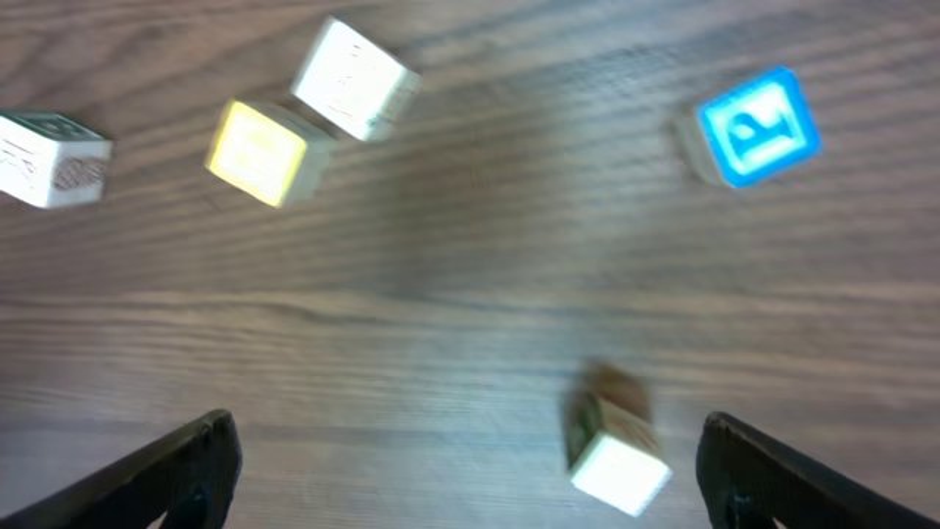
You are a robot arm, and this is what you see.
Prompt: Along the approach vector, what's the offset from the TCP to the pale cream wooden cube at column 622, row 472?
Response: 0.068 meters in the pointing direction.

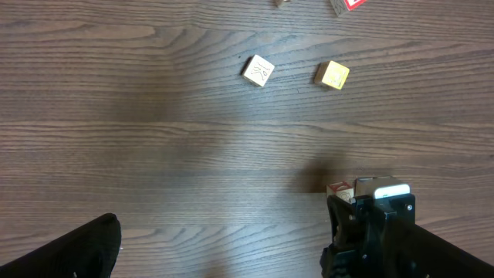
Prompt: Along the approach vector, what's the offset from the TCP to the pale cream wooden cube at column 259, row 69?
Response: 0.251 meters in the pointing direction.

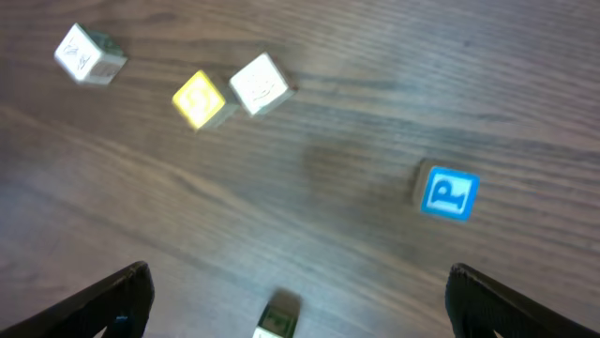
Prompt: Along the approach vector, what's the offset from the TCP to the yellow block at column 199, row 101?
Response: 0.139 meters in the pointing direction.

